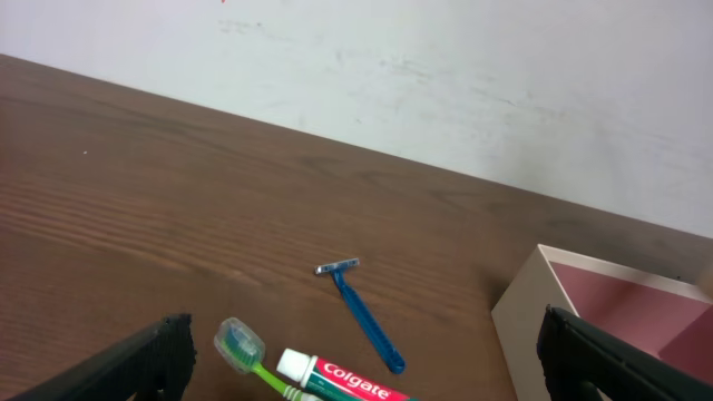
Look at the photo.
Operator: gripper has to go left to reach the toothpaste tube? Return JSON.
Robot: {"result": true}
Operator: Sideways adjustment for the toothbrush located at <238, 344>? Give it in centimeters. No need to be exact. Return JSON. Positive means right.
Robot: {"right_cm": -8}
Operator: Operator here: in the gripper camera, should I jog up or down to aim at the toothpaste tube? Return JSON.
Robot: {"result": "down"}
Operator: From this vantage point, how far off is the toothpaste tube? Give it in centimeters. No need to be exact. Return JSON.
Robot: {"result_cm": 24}
